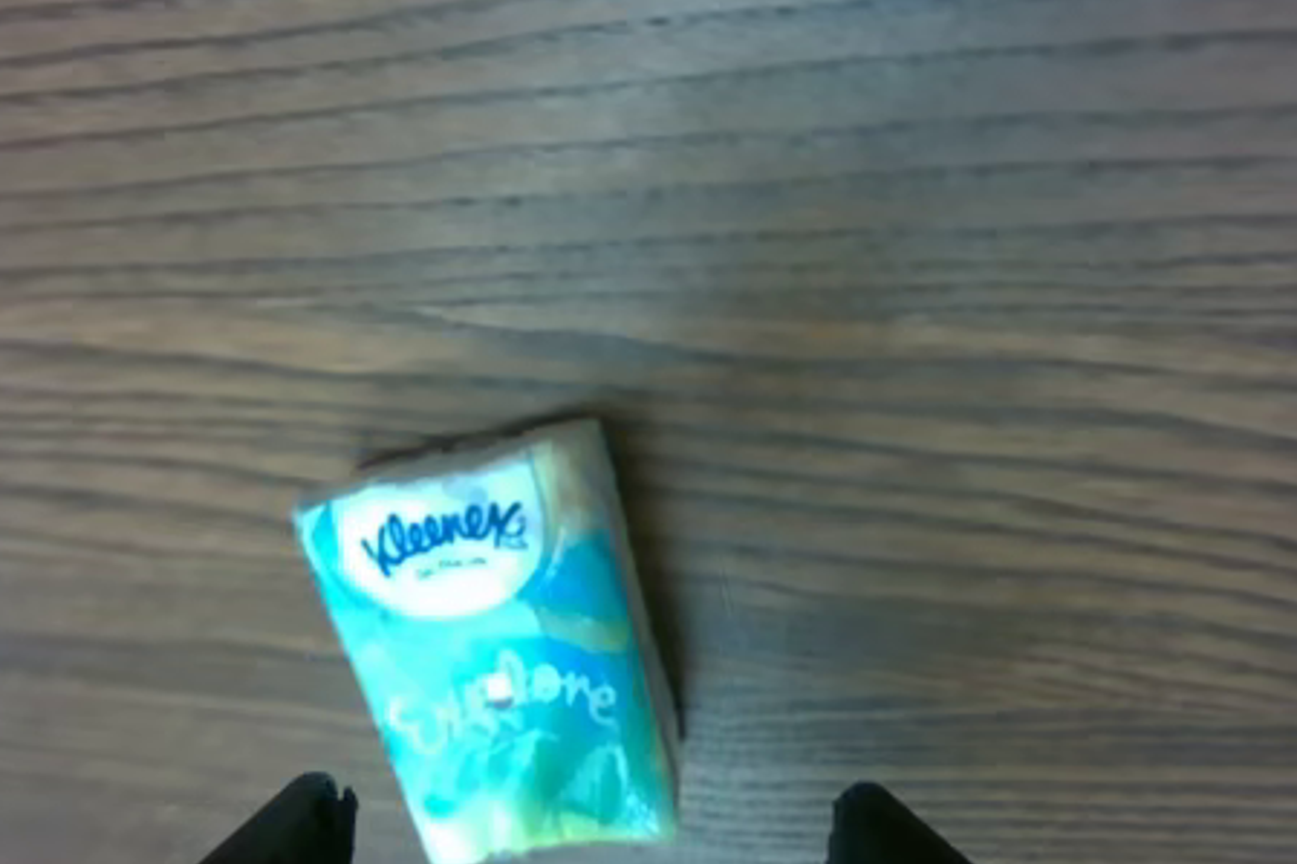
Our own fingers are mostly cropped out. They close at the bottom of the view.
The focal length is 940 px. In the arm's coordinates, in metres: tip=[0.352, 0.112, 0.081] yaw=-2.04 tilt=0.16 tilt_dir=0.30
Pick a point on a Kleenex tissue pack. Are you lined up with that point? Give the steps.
Kleenex tissue pack: pixel (469, 556)
Where the gripper would land: (674, 528)
Gap right in the picture ≈ -0.032 m
Gap up in the picture ≈ 0.004 m
Picture right, in the arm's axes = (cos(yaw), sin(yaw)) = (cos(-2.04), sin(-2.04)) = (-0.452, -0.892)
Picture up, in the arm's axes = (-sin(yaw), cos(yaw)) = (0.892, -0.452)
Move = gap right · picture right + gap up · picture up = -0.032 · (-0.452, -0.892) + 0.004 · (0.892, -0.452) = (0.018, 0.027) m
Target = tip + move = (0.352, 0.112) + (0.018, 0.027) = (0.370, 0.139) m
Distance to move = √(0.018² + 0.027²) = 0.032 m
Lined up (within 0.02 m)? 0.032 ≥ 0.02, so no
